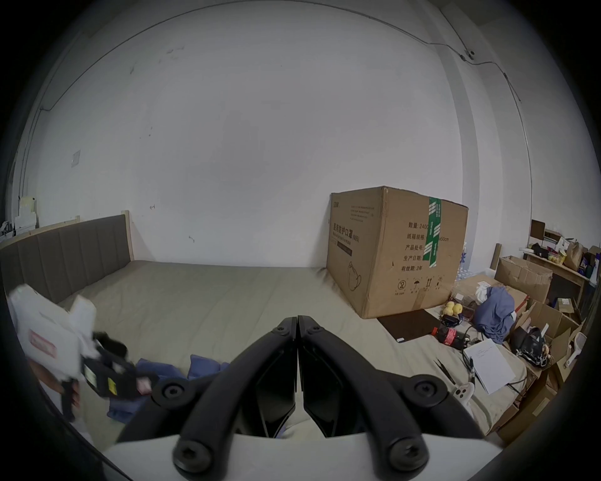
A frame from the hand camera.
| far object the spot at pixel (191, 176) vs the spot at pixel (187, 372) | spot at pixel (191, 176) |
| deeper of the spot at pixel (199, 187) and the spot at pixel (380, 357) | spot at pixel (199, 187) |
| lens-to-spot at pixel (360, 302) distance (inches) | 26.0 |
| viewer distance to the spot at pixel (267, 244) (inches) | 44.5 |
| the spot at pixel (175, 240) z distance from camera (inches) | 40.5 |
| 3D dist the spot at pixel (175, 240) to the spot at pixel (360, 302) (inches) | 46.7 |
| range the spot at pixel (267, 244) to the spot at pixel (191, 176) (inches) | 26.8 |
